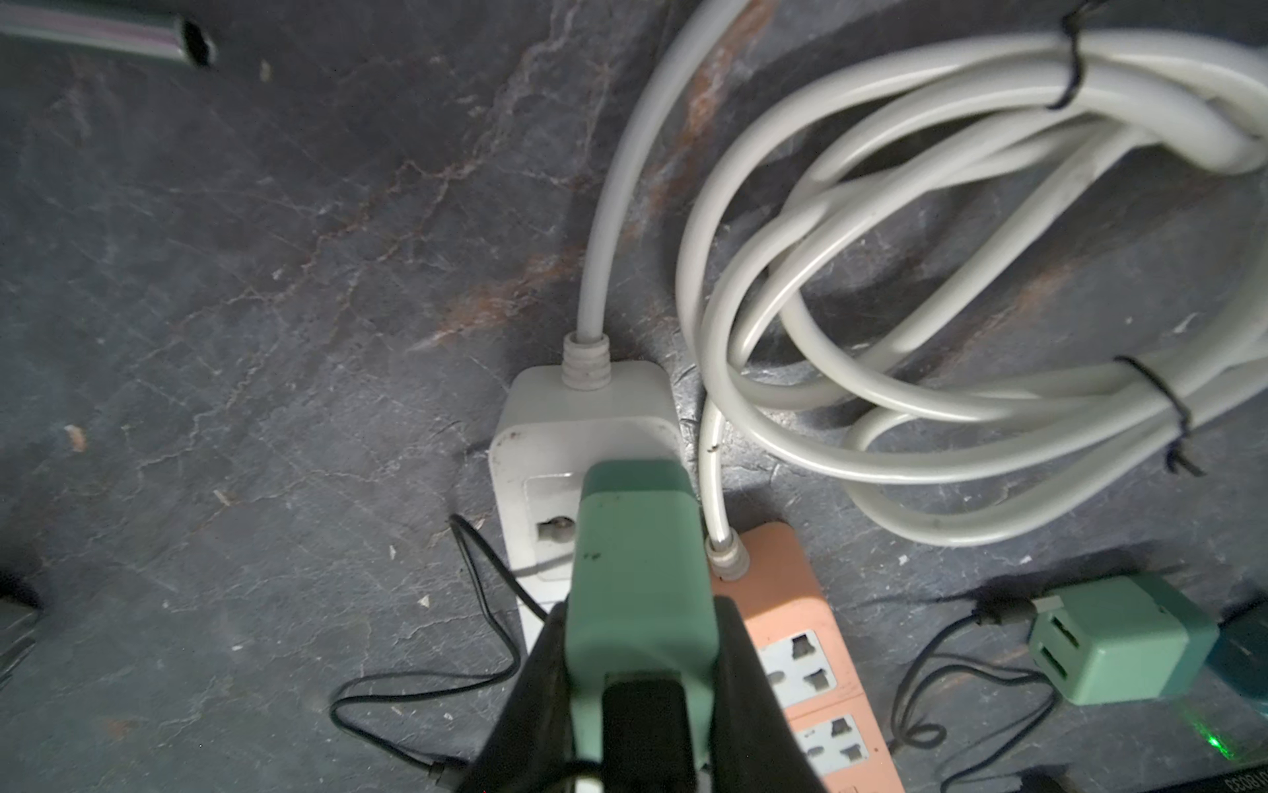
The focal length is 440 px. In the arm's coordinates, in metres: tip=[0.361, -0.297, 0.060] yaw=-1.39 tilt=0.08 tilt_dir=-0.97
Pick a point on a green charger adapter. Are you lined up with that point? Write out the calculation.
Green charger adapter: pixel (638, 549)
Spot straight below the gripper: (627, 470)
Gap right in the picture ≈ -0.001 m
Gap up in the picture ≈ 0.019 m (as if seen from straight overhead; perspective puts the point's pixel below the landing spot)
Picture right, in the arm's axes = (cos(yaw), sin(yaw)) = (cos(-1.39), sin(-1.39)) = (0.180, -0.984)
Picture up, in the arm's axes = (-sin(yaw), cos(yaw)) = (0.984, 0.180)
Move = gap right × picture right + gap up × picture up = -0.001 × (0.180, -0.984) + 0.019 × (0.984, 0.180) = (0.019, 0.004) m
Goal = tip + move = (0.361, -0.297) + (0.019, 0.004) = (0.380, -0.293) m
Length of the move = √(0.019² + 0.004²) = 0.019 m
Lined up (within 0.02 m)? 0.019 < 0.02, so yes
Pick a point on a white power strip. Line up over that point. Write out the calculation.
White power strip: pixel (549, 439)
Spot straight below the gripper: (627, 470)
Gap right in the picture ≈ -0.020 m
Gap up in the picture ≈ 0.030 m
Picture right, in the arm's axes = (cos(yaw), sin(yaw)) = (cos(-1.39), sin(-1.39)) = (0.180, -0.984)
Picture up, in the arm's axes = (-sin(yaw), cos(yaw)) = (0.984, 0.180)
Move = gap right × picture right + gap up × picture up = -0.020 × (0.180, -0.984) + 0.030 × (0.984, 0.180) = (0.026, 0.025) m
Goal = tip + move = (0.361, -0.297) + (0.026, 0.025) = (0.387, -0.272) m
Length of the move = √(0.026² + 0.025²) = 0.036 m
Lined up already (within 0.02 m)? 0.036 ≥ 0.02, so no
